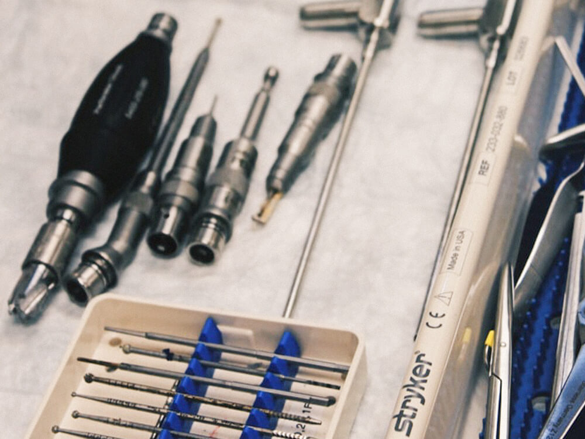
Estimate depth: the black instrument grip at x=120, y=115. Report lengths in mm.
676 mm

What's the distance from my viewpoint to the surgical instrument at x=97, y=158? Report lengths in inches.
26.1 in

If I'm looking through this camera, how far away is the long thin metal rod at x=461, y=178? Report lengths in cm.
65.8 cm

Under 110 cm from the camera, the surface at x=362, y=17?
yes

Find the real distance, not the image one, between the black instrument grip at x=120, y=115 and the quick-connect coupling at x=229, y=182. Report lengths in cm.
5.9 cm

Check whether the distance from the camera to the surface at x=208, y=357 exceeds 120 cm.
no

